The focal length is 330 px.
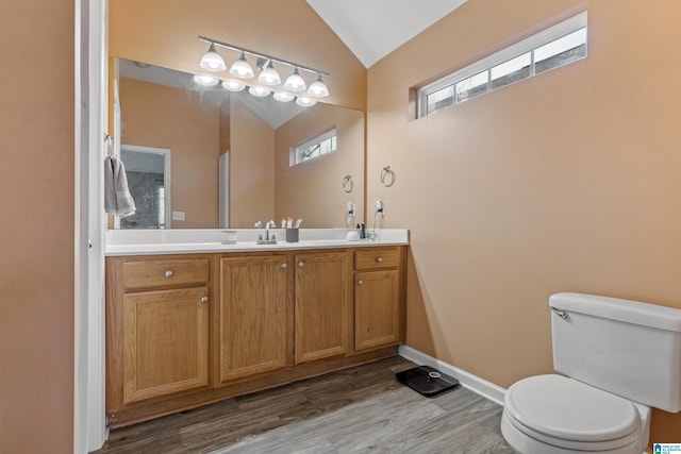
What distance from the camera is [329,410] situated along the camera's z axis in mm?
1823

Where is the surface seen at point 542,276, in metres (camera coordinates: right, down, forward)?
(1.03, 0.26, 1.71)

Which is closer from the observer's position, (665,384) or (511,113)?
(665,384)

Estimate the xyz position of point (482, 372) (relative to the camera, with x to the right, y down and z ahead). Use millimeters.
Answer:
(851, 873, 2006)

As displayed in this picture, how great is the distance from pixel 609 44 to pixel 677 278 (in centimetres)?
103

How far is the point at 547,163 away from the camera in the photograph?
1.69 m

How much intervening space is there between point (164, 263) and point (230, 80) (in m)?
1.40

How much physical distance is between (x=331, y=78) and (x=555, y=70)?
5.51 feet

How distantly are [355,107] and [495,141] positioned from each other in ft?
4.50

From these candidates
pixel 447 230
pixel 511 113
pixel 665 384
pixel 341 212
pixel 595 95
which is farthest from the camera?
pixel 341 212

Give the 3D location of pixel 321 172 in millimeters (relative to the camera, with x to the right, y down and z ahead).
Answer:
(-155, -453, 2793)

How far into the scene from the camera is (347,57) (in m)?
2.87

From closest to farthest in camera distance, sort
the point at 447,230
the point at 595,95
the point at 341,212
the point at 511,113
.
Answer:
the point at 595,95 → the point at 511,113 → the point at 447,230 → the point at 341,212

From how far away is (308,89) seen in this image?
2.69 meters

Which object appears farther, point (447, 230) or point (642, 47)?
point (447, 230)

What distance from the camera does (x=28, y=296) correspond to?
0.60m

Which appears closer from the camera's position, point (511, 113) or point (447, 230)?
point (511, 113)

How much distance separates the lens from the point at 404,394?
6.50 feet

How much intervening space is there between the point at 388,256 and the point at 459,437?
1207 mm

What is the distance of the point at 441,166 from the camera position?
2.25 m

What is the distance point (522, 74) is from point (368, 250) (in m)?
1.42

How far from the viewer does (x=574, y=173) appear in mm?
1591

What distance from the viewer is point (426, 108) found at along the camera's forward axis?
256cm
